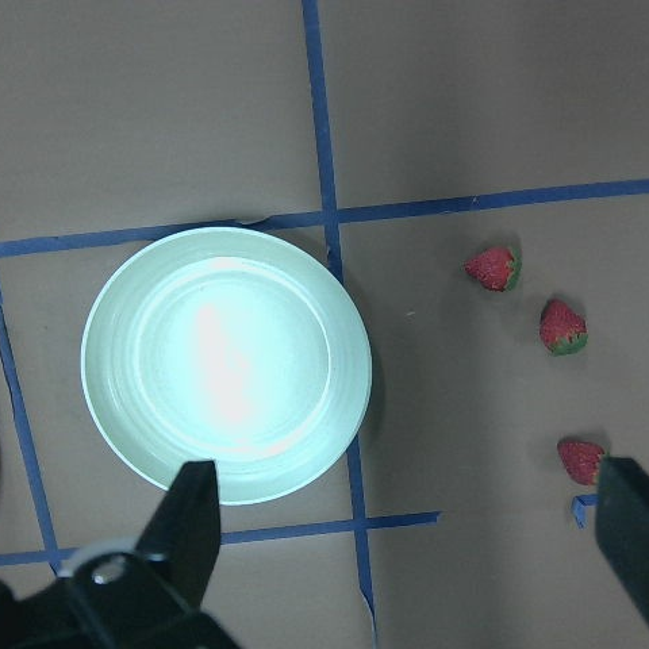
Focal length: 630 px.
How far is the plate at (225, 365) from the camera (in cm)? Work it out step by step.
Physical size: about 19.9 cm
Opposite edges: (86, 327), (368, 402)
Apparent size = sqrt((368 - 86)^2 + (402 - 327)^2) = 292 px
Distance from the camera = focal length * physical size / apparent size = 630 * 19.9 / 292 = 42.9 cm
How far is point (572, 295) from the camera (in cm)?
45.6
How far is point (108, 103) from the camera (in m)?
0.414
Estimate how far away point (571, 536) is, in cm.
50.1
